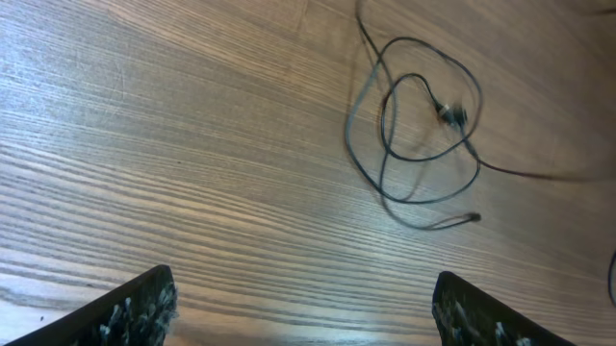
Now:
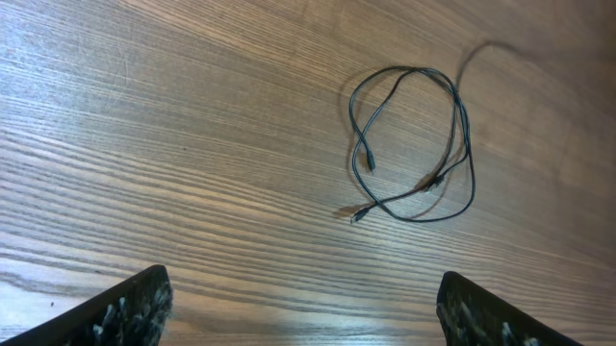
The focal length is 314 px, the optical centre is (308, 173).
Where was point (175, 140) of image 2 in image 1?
[170, 154]
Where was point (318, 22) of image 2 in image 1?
[312, 39]
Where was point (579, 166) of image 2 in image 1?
[568, 180]
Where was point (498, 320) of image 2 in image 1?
on the gripper
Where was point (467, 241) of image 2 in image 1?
[458, 254]
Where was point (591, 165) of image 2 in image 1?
[579, 179]
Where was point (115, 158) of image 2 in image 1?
[110, 171]
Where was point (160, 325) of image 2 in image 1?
on the gripper
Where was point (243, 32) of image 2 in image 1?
[238, 48]
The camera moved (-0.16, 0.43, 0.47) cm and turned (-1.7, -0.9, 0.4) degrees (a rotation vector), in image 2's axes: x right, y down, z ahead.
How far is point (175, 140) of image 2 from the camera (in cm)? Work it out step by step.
Same point in image 1: (170, 154)
Lens distortion: small
With the camera's turn undone = (170, 154) rotated by (1.7, 0.9, -0.4) degrees = (175, 146)
Disparity in y = 146 - 140 = 6 px, too small to triangulate
Depth ≈ 28.1 cm
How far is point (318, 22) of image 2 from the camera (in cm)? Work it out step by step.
Same point in image 1: (312, 39)
Lens distortion: small
With the camera's turn undone = (312, 39) rotated by (1.7, 0.9, -0.4) degrees = (316, 28)
Disparity in y = 28 - 22 = 6 px, too small to triangulate
Depth ≈ 32.7 cm
